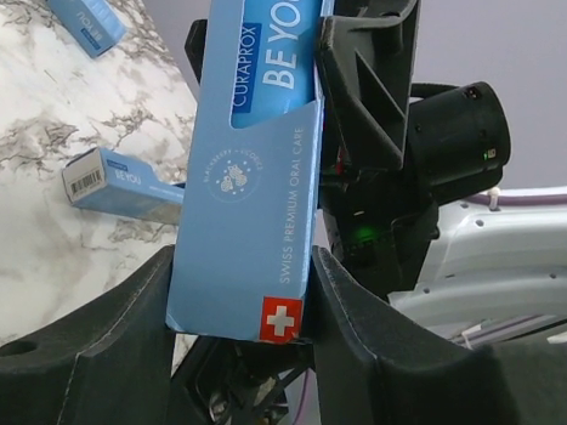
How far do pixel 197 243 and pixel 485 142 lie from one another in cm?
22.1

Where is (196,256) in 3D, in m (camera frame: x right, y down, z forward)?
(-0.023, 0.011, 0.123)

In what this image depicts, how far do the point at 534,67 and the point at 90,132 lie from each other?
0.542 meters

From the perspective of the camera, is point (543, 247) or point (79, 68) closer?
point (543, 247)

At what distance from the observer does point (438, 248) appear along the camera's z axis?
13.73 inches

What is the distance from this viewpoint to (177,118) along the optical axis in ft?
1.918

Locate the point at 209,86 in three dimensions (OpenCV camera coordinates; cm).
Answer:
(-2.1, -3.6, 13.5)

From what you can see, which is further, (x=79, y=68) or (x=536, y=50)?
(x=536, y=50)

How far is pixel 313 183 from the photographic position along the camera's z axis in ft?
0.412

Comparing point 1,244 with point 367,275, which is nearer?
point 1,244

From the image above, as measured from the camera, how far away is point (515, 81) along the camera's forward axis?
0.617m

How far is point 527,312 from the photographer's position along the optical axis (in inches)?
16.28

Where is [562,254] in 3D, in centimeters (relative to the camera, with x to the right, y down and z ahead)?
(21.6, 3.2, 37.3)

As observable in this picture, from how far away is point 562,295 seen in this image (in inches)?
15.74

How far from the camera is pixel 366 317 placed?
0.090 metres

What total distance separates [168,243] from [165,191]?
0.063m

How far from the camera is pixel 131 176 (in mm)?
363

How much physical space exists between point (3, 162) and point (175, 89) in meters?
0.343

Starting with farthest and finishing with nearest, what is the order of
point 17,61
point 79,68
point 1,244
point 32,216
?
point 79,68, point 17,61, point 32,216, point 1,244

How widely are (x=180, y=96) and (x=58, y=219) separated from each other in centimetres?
33.7

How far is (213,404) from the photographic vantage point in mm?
386

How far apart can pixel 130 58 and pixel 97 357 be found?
531 mm

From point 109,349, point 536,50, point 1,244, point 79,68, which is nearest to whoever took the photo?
point 109,349
